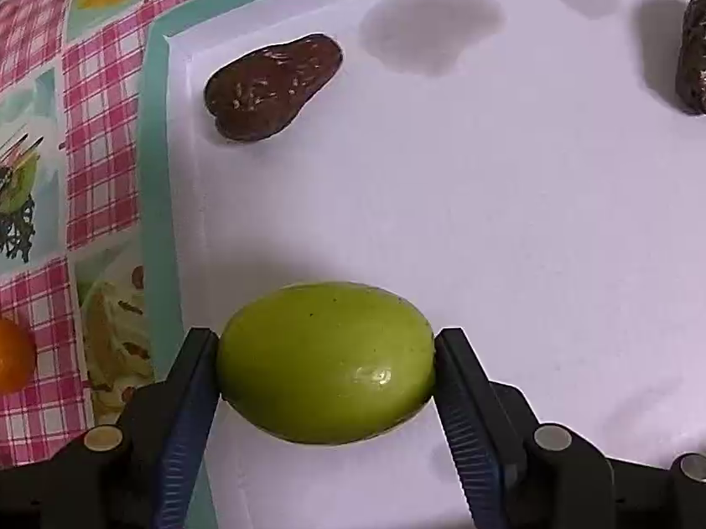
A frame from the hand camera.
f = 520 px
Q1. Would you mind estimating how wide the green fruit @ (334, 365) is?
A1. 47 mm.

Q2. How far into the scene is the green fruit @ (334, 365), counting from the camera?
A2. 100 mm.

